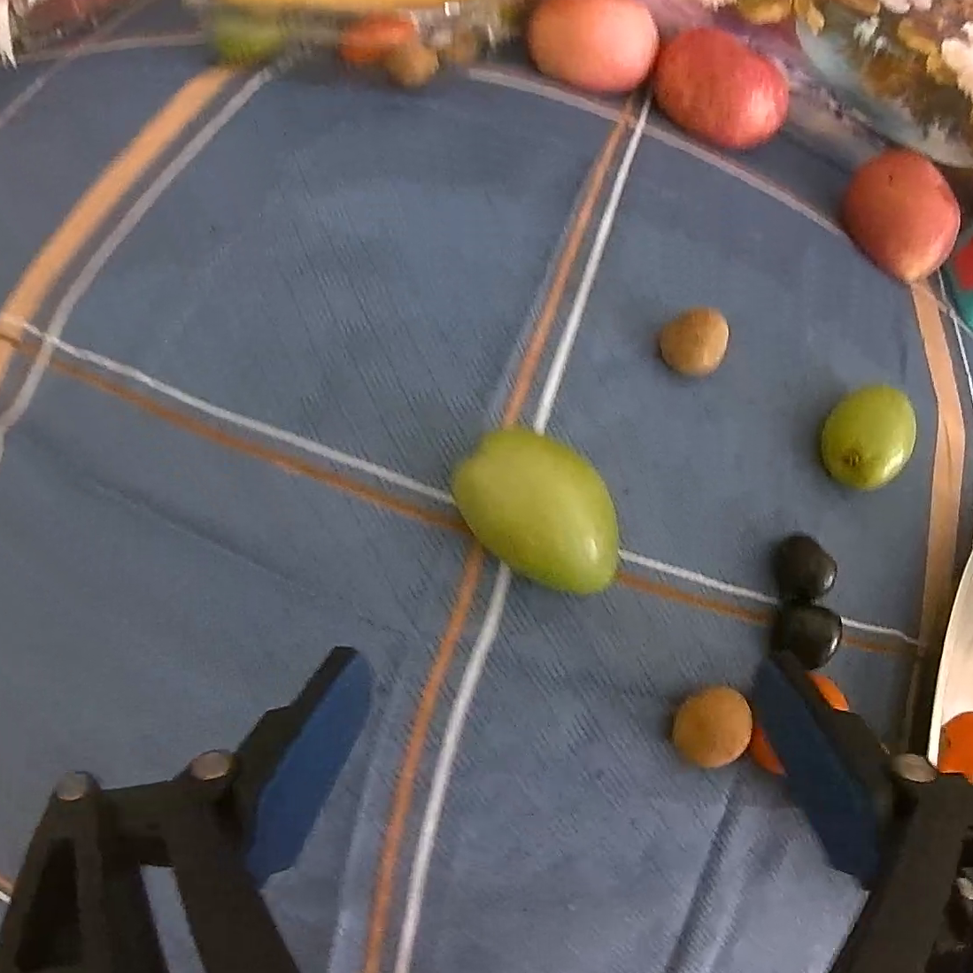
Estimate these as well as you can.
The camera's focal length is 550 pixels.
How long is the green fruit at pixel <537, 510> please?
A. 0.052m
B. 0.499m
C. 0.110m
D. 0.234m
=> A. 0.052m
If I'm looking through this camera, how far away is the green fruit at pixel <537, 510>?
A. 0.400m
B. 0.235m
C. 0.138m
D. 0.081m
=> C. 0.138m
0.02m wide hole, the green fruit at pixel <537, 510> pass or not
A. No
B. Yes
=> A. No
